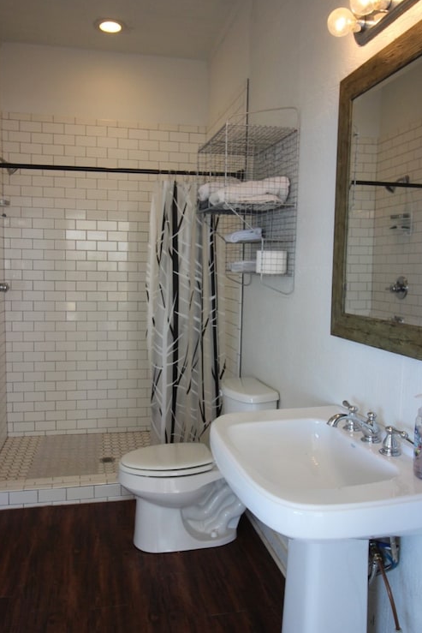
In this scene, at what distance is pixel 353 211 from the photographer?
1655 millimetres

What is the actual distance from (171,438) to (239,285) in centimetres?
101

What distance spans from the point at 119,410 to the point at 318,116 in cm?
270

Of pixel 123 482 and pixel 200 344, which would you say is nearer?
pixel 123 482

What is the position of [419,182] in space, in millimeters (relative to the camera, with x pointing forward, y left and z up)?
(1332, -556, 358)

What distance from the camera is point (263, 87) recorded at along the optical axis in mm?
2552

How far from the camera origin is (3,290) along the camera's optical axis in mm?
3261

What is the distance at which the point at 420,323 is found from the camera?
4.32ft

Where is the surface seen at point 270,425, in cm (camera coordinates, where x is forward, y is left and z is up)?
(158, -19, -35)

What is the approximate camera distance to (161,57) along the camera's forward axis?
11.9 feet

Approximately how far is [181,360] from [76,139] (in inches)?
73.7

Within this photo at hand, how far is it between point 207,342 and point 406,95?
1.83 meters

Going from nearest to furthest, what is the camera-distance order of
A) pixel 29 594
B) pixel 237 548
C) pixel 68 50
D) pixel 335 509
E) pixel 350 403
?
pixel 335 509 → pixel 350 403 → pixel 29 594 → pixel 237 548 → pixel 68 50

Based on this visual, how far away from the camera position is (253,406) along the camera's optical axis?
231 cm

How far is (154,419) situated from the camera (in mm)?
2985

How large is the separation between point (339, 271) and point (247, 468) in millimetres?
813

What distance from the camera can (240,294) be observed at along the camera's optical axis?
2.95m

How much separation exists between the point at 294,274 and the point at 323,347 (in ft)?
1.34

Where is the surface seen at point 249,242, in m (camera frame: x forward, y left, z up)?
(2.62, -0.20, 0.39)

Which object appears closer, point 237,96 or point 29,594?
point 29,594

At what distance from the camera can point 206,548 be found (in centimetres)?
239

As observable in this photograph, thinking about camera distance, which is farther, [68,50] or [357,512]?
[68,50]

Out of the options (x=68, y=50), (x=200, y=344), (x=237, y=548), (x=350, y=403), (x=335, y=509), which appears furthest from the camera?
(x=68, y=50)
